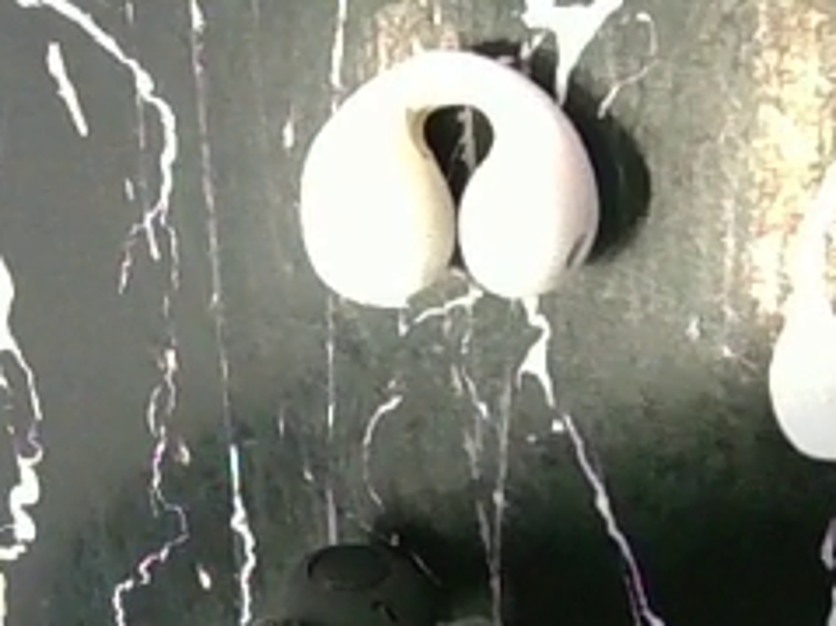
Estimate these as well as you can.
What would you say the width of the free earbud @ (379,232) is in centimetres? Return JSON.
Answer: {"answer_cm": 1.8}
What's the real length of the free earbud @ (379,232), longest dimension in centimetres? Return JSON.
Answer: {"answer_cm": 2.7}
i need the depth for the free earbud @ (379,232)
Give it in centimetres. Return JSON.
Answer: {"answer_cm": 12.7}
